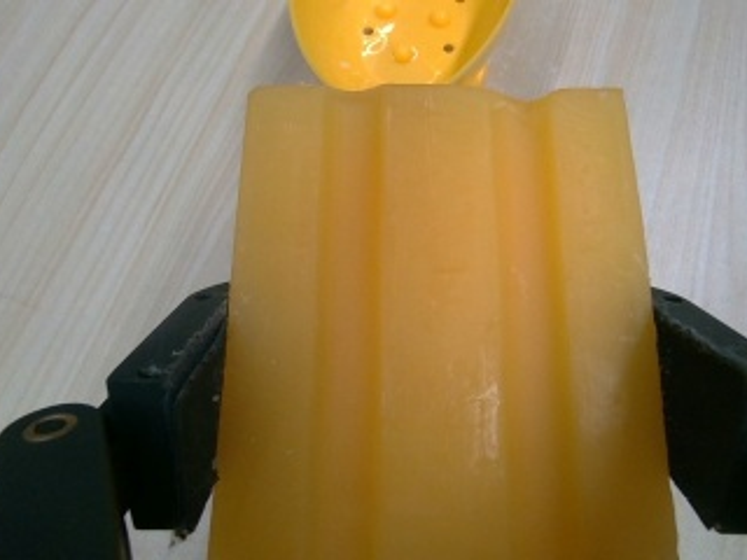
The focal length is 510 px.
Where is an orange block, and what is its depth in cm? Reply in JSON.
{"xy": [440, 339], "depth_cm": 7.8}
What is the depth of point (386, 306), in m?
0.079
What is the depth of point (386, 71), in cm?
19.8
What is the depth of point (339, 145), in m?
0.087
